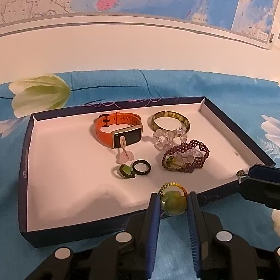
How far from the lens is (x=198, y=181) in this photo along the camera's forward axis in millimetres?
231

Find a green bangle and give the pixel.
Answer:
[170, 121]

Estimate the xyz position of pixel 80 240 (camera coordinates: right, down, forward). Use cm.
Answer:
(-5.9, 9.1, 16.4)

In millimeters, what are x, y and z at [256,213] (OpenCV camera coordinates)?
(135, 87, 195)

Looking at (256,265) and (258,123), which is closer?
(256,265)

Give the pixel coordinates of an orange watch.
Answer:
(118, 130)

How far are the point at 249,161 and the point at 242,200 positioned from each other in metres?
0.077

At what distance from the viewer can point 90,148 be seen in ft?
0.849

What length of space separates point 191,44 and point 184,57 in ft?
0.108

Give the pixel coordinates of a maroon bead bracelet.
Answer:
[187,155]

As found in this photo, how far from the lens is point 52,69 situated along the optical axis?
34.0 cm

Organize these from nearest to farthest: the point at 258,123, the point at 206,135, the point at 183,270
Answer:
1. the point at 183,270
2. the point at 206,135
3. the point at 258,123

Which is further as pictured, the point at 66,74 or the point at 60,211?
the point at 66,74

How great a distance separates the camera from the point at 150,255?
7.2 cm

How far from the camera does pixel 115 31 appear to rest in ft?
1.091

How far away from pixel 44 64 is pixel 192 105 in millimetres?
290

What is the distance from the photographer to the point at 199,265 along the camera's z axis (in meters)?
0.064

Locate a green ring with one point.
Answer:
[125, 171]

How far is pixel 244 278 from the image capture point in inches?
1.90

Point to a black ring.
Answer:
(141,166)

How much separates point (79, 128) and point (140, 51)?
196 mm

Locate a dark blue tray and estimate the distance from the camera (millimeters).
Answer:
(25, 165), 197 millimeters

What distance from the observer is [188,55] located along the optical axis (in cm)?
40.0
